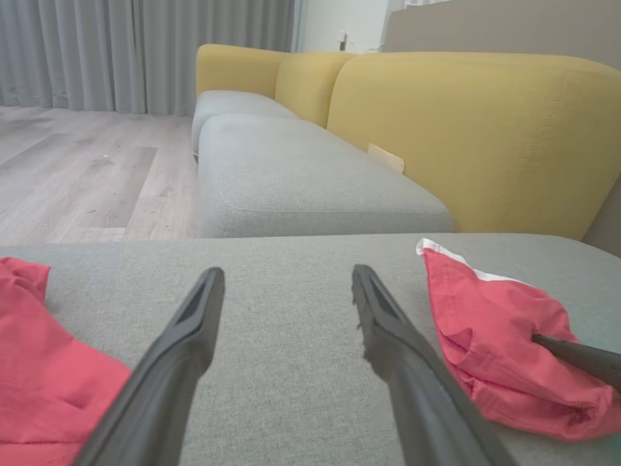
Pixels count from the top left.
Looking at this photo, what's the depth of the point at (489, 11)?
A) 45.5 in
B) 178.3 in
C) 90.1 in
A) 45.5 in
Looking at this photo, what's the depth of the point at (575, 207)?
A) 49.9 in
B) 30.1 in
B) 30.1 in
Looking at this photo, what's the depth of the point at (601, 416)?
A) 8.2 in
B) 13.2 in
A) 8.2 in
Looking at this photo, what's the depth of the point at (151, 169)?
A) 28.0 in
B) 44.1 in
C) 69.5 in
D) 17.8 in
C) 69.5 in
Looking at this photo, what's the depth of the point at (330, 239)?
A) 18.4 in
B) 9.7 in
A) 18.4 in
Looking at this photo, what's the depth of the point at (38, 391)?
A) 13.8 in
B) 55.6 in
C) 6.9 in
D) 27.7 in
C) 6.9 in
